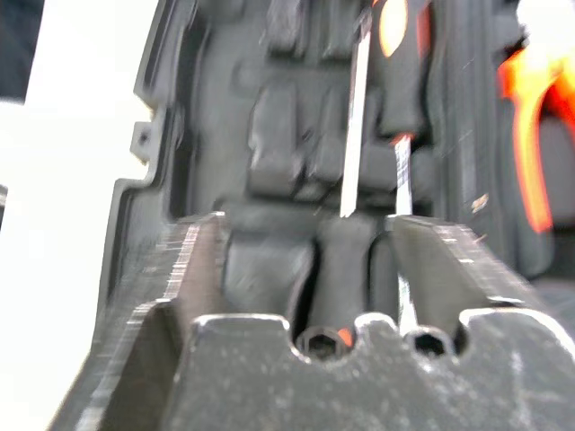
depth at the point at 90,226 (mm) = 173
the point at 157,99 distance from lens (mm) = 159
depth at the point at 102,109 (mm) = 188
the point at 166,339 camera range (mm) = 64
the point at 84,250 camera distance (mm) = 170
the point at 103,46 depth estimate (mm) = 197
